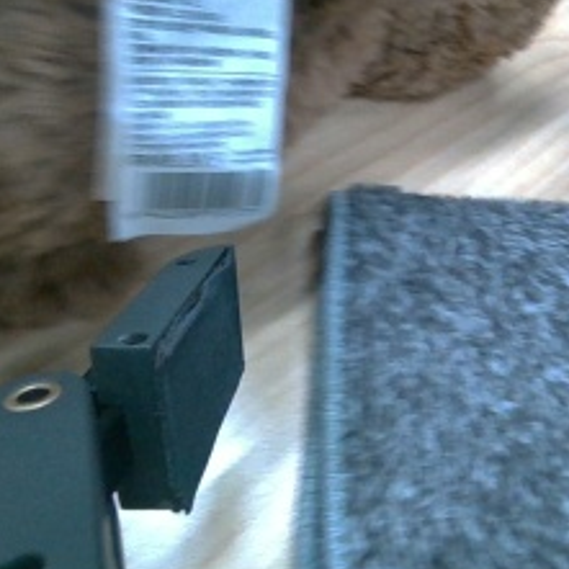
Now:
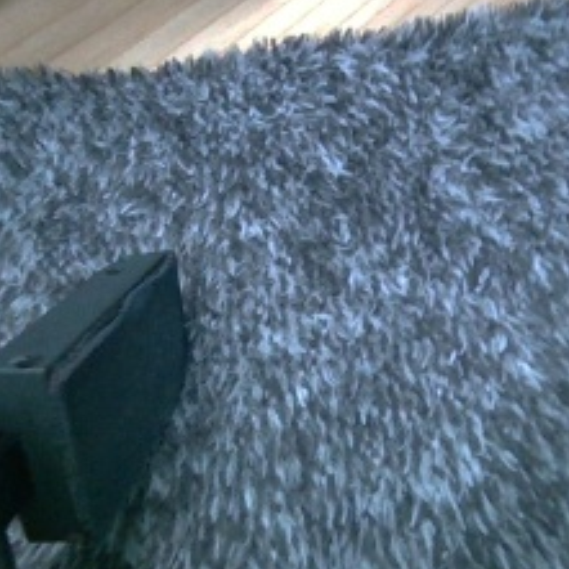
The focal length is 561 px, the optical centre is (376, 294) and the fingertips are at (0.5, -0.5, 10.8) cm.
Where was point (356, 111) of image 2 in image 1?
out of view
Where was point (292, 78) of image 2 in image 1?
[543, 224]
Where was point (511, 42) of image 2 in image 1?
out of view
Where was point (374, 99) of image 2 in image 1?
out of view
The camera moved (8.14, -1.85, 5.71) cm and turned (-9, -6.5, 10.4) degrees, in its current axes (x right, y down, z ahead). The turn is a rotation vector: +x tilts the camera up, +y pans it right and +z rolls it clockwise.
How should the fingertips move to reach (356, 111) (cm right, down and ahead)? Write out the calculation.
Match in image 1: out of view, so can't triangulate
Depth ~ 10.5 cm
Right of the camera = (x - centre x) * depth / focal length = (356 - 376) * 10.5 / 561 = -0.4 cm
Down from the camera = (y - centre y) * depth / focal length = (111 - 294) * 10.5 / 561 = -3.4 cm
From the fingertips = (right, down, depth) - fingertips = (-0.4, -3.4, 10.5) - (0.5, -0.5, 10.8) = (-0.9, -2.9, -0.3) cm
Between the fingers? no
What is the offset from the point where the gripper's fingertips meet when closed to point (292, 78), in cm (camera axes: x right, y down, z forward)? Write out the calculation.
Match in image 1: (543, 224)
Lens distortion: small
Corrected for the turn = (543, 224) rotated by (9, 6.5, -10.4) degrees = (597, 89)
Disparity in x = 597 - 292 = 305 px
Pixels from centre = 597 - 376 = 221 px
Depth = (focal length * move right - pixels from centre * move ahead) / disparity = (561 * 8.14 - 221 * 5.71) / 305 = (4566.54 - 1261.91) / 305 = 3304.63 / 305 = 10.8 cm
Right of the camera = (x - centre x) * depth / focal length = (292 - 376) * 10.8 / 561 = -1.6 cm
Down from the camera = (y - centre y) * depth / focal length = (78 - 294) * 10.8 / 561 = -4.2 cm
From the fingertips = (right, down, depth) - fingertips = (-1.6, -4.2, 10.8) - (0.5, -0.5, 10.8) = (-2.1, -3.7, 0.0) cm
Between the fingers? no
